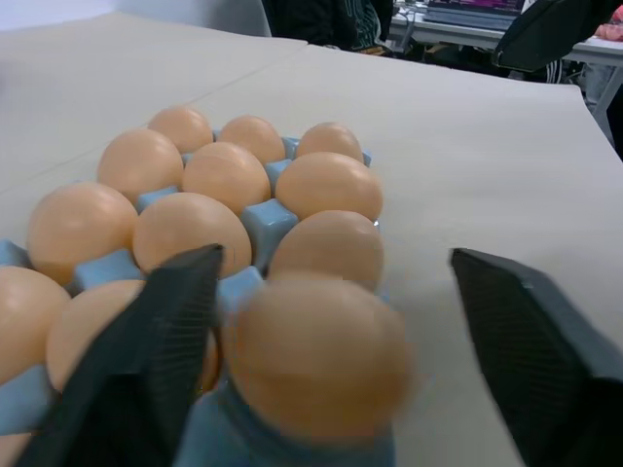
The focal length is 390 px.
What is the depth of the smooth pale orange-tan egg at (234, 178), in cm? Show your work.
Physical span ~ 4.0 cm
Opposite edges: (191, 159), (270, 195)
Apparent span = sqrt((270 - 191)**2 + (195 - 159)**2) = 87 px
Depth = focal length * physical span / apparent span = 390 * 4.0 / 87 = 17.9 cm
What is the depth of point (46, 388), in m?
0.102
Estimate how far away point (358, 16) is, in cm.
102.1
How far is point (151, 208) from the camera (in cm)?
13.9
